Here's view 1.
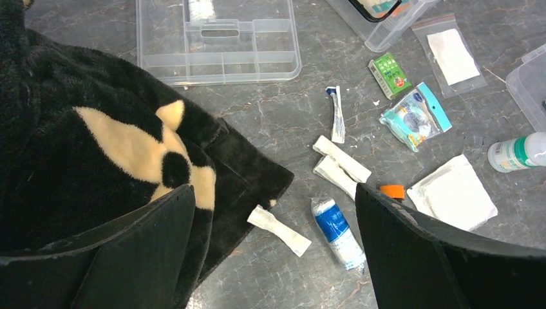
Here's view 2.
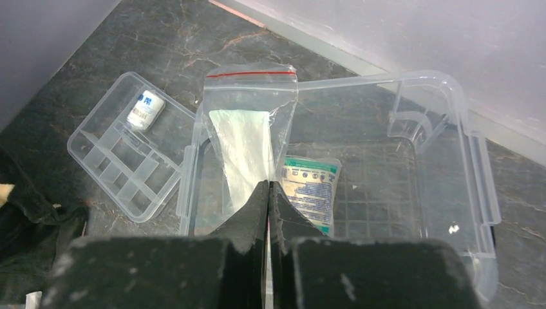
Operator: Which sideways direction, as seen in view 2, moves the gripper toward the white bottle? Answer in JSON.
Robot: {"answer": "left"}
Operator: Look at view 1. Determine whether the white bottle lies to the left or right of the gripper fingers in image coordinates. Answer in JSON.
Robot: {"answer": "right"}
